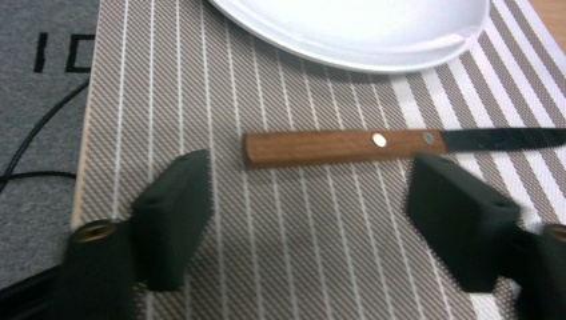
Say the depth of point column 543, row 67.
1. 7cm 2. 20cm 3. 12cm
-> 2.
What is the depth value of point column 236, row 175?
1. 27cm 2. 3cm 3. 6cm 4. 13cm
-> 4.
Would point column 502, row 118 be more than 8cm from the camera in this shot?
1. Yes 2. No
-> 1.
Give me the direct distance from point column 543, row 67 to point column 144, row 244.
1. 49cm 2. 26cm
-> 2.
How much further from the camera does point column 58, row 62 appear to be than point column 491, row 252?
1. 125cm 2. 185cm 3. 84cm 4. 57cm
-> 3.
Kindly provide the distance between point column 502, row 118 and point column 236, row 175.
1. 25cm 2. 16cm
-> 2.
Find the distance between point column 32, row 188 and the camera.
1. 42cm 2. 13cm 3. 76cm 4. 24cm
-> 3.
